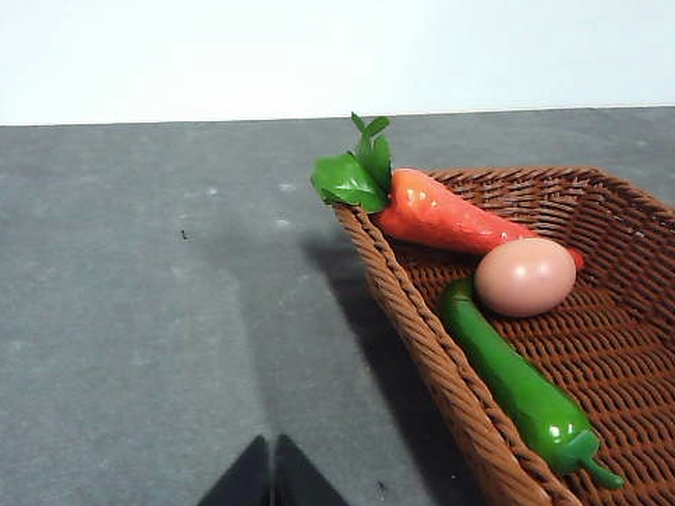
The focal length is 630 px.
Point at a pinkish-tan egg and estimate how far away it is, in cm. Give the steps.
Pixel: (526, 276)
Edge pixels: (525, 239), (525, 317)
Apparent size = 317 - 239 = 78 px
True size ≈ 4.4 cm
Depth = focal length * true size / apparent size = 630 * 4.4 / 78 = 35.5 cm
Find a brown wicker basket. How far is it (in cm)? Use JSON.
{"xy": [597, 370], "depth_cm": 33.0}
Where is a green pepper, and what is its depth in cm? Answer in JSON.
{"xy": [520, 385], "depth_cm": 27.4}
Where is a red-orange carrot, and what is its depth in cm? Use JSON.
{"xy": [451, 216], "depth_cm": 37.3}
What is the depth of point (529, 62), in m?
0.744
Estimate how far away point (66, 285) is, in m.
0.413
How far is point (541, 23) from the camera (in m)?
0.720
